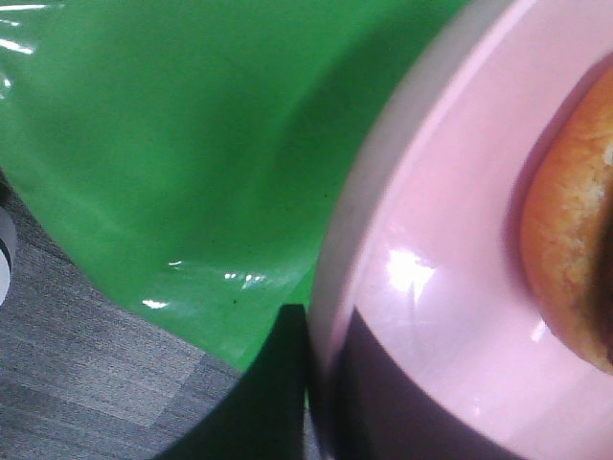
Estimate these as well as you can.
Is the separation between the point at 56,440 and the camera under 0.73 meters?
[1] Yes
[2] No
2
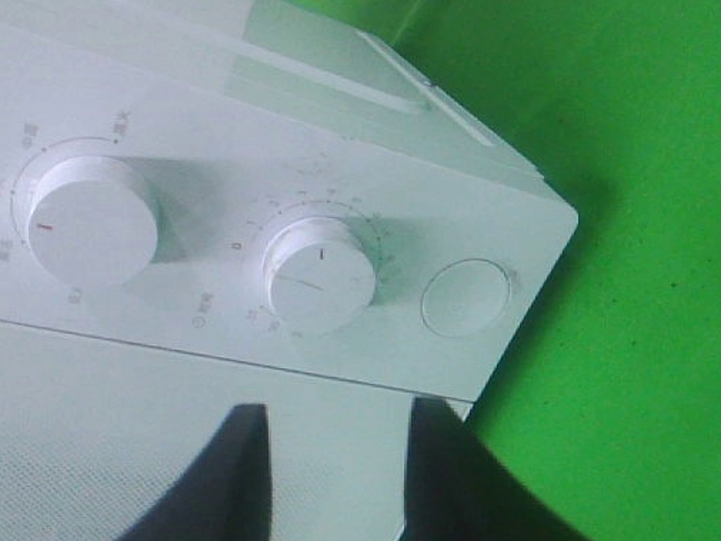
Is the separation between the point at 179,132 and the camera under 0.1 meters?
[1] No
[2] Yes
1
